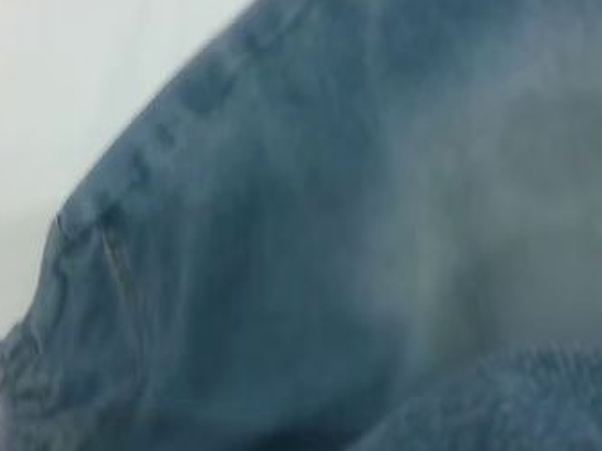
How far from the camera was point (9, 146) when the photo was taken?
52.8 centimetres

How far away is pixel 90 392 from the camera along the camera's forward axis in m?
0.42

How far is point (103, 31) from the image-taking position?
0.47 m

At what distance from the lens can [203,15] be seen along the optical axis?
0.43 metres
